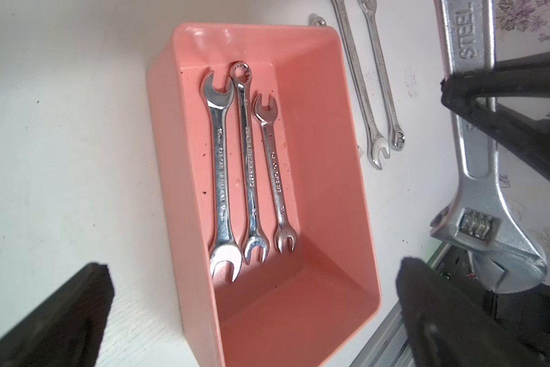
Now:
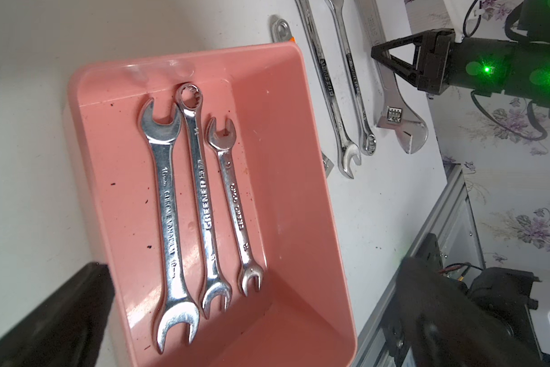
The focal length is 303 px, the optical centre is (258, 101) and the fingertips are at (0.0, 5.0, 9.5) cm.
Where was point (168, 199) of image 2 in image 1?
[221, 155]
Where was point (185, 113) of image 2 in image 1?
[237, 86]
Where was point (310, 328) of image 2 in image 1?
[341, 289]
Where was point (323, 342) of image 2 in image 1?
[353, 300]
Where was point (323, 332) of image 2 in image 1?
[354, 293]
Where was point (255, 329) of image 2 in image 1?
[288, 285]
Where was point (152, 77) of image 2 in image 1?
[212, 54]
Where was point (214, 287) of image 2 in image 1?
[255, 239]
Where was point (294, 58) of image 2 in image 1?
[332, 42]
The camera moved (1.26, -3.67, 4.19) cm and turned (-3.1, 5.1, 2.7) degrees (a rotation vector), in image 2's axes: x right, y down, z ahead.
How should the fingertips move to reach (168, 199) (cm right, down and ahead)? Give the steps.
In image 1: (221, 155)
Lens distortion: small
Corrected for the turn = (221, 155) rotated by (3.1, -5.1, -2.7) degrees = (196, 141)
Disparity in y = 141 - 199 = -58 px
Pixels from centre = 141 - 101 = 40 px
Depth = (focal length × move down - pixels from centre × move ahead) / disparity = (303 × (-3.67) - 40 × 4.19) / (-58) = (-1112.01 - 167.6) / (-58) = -1279.61 / (-58) = 22.1 cm
Right of the camera ≈ -6.5 cm
Down from the camera ≈ 6.6 cm
Offset = (right, down, depth) - fingertips = (-6.5, 6.6, 22.1) - (0.0, 5.0, 9.5) = (-6.5, 1.6, 12.6) cm
If I closed now, would that point be between the fingertips? no
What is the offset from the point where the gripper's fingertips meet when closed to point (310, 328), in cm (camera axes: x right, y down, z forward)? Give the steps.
In image 1: (341, 289)
Lens distortion: small
Corrected for the turn = (341, 289) rotated by (3.1, -5.1, -2.7) degrees = (318, 260)
Disparity in y = 260 - 328 = -68 px
Pixels from centre = 260 - 101 = 159 px
Depth = (focal length × move down - pixels from centre × move ahead) / disparity = (303 × (-3.67) - 159 × 4.19) / (-68) = (-1112.01 - 666.21) / (-68) = -1778.22 / (-68) = 26.2 cm
Right of the camera ≈ 4.5 cm
Down from the camera ≈ 18.3 cm
Offset = (right, down, depth) - fingertips = (4.5, 18.3, 26.2) - (0.0, 5.0, 9.5) = (4.5, 13.3, 16.7) cm
If I closed now, would that point be between the fingertips? no
